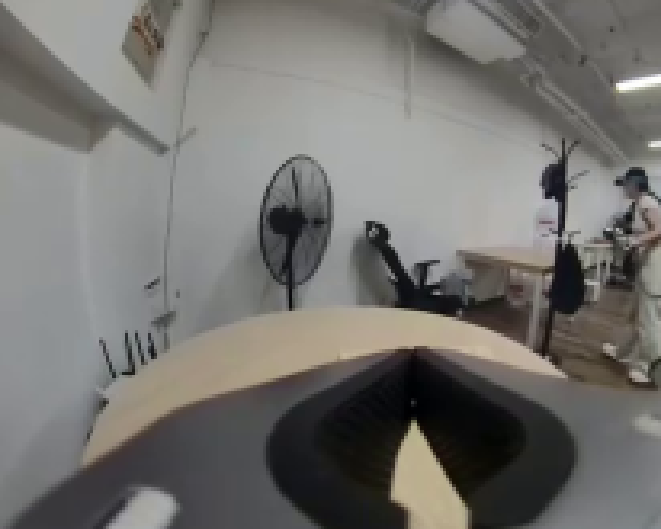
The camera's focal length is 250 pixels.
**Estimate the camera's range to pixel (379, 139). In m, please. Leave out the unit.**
1.91

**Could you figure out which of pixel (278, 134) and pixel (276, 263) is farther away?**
pixel (278, 134)

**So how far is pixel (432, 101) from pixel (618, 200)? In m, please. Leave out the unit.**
5.63

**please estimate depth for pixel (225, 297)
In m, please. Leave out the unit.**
1.82

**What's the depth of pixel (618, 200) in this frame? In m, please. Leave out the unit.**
3.17

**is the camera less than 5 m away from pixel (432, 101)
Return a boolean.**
true

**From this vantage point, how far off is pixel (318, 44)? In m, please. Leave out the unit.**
1.60

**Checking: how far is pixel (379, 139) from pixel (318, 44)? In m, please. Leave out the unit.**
0.94

